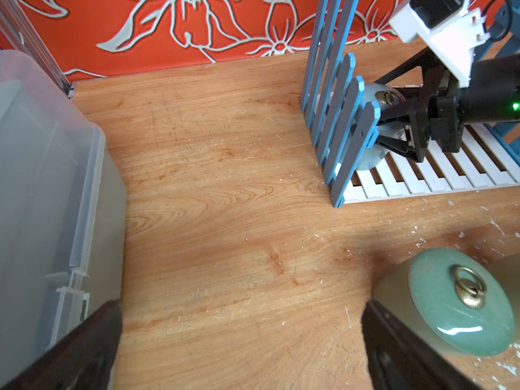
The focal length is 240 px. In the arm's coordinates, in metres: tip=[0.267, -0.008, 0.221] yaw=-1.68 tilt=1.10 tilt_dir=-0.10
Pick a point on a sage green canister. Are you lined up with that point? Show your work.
Sage green canister: at (440, 291)
Going straight down, the gripper lands at: (243, 344)
Error right in the picture ≈ 0.168 m
Error up in the picture ≈ 0.029 m
Picture right, in the arm's axes = (cos(yaw), sin(yaw)) = (cos(-1.68), sin(-1.68)) = (-0.109, -0.994)
Picture up, in the arm's axes = (-sin(yaw), cos(yaw)) = (0.994, -0.109)
Move = error right × picture right + error up × picture up = 0.168 × (-0.109, -0.994) + 0.029 × (0.994, -0.109) = (0.011, -0.170) m
Goal = tip + move = (0.267, -0.008) + (0.011, -0.170) = (0.278, -0.178) m
Length of the move = √(0.011² + (-0.170)²) = 0.170 m
Lined up (within 0.02 m)? 0.170 ≥ 0.02, so no
